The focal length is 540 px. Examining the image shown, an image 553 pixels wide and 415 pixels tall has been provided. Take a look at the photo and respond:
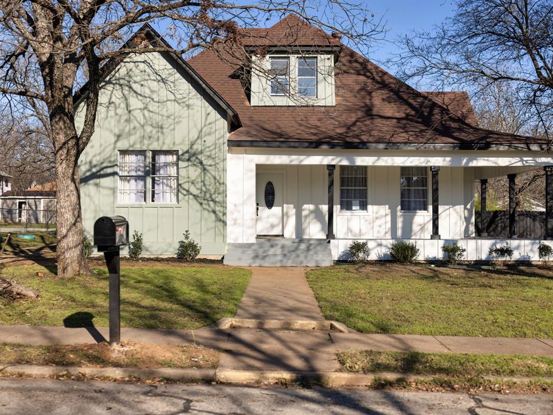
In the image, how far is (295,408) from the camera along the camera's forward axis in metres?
5.10

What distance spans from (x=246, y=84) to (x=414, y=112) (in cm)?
786

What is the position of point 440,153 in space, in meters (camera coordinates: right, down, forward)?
(5.05, -1.67, 16.67)

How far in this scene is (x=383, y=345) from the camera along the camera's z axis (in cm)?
708

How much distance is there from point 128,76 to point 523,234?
672 inches

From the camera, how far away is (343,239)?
1648 centimetres

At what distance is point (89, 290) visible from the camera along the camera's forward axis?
9889 millimetres

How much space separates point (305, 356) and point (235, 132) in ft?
35.8

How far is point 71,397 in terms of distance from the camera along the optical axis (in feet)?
17.1

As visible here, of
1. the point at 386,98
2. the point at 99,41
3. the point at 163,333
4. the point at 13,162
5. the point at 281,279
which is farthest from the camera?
the point at 13,162

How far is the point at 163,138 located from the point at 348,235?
22.3 ft

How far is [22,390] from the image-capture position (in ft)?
17.5

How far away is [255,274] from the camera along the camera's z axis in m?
13.3

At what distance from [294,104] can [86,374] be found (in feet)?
44.9

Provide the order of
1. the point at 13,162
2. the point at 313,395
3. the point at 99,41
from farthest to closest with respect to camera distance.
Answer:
the point at 13,162 > the point at 99,41 > the point at 313,395

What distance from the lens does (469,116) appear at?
19.1 meters

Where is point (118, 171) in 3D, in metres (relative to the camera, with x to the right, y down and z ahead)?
(-4.76, -1.09, 16.12)

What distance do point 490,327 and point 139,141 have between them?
451 inches

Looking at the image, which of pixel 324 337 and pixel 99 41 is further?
pixel 99 41

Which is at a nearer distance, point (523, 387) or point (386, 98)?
point (523, 387)

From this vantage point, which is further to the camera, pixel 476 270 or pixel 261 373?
pixel 476 270

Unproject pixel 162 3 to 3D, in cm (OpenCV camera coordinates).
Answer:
(-216, -386, 1021)

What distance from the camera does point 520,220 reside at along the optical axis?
22764 millimetres
